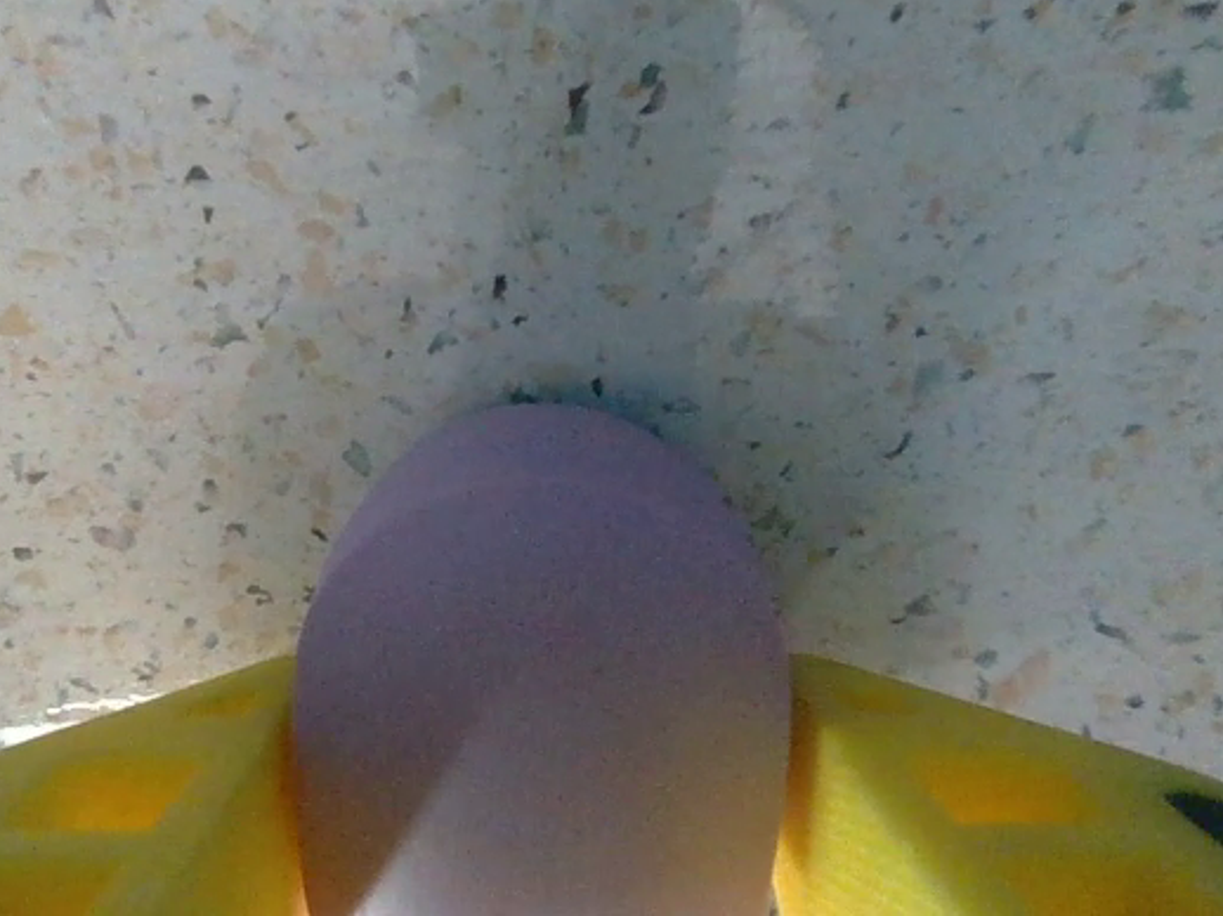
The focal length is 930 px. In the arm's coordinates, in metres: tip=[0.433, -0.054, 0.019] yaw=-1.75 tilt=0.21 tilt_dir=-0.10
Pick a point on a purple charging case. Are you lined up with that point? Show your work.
Purple charging case: pixel (546, 657)
Where the gripper would land: (541, 702)
Error right in the image: about 0.000 m
Error up in the image: about 0.017 m
Image right, in the arm's axes = (cos(yaw), sin(yaw)) = (cos(-1.75), sin(-1.75)) = (-0.178, -0.984)
Image up, in the arm's axes = (-sin(yaw), cos(yaw)) = (0.984, -0.178)
Move = error right * image right + error up * image up = 0.000 * (-0.178, -0.984) + 0.017 * (0.984, -0.178) = (0.017, -0.003) m
New position = tip + move = (0.433, -0.054) + (0.017, -0.003) = (0.450, -0.057) m
Length of the move = sqrt(0.017^2 + (-0.003)^2) = 0.017 m
Lined up (within 0.02 m)? 0.017 < 0.02, so yes
